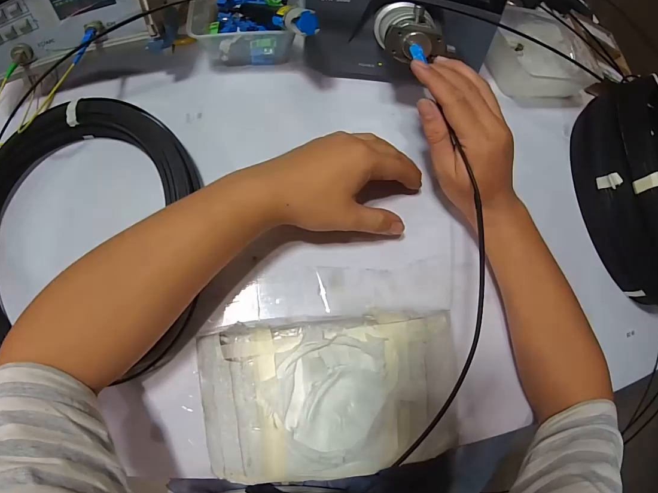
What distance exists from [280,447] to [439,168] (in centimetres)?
27.4

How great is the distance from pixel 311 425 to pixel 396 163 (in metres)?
0.23

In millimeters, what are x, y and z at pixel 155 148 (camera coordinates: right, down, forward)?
(-161, -97, 313)

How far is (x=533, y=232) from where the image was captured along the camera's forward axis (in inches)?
12.44

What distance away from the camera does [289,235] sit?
34.7cm

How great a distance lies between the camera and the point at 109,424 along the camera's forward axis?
28.6 cm

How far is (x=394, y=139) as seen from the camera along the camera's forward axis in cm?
38.8

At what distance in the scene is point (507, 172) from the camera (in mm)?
316

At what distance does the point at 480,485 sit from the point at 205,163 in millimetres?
584

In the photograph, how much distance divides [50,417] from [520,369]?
1.332ft

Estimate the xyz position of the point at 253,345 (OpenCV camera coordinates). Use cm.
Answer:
(-6.2, 8.1, 29.2)

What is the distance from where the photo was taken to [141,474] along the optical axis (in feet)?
0.91

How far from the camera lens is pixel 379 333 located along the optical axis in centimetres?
30.0

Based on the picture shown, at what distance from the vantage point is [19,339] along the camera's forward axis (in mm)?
189

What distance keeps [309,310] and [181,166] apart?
0.582 feet

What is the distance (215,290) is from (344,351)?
12.9 centimetres

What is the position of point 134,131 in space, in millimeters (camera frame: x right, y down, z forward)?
(-187, -120, 316)

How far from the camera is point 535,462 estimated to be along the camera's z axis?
9.99 inches
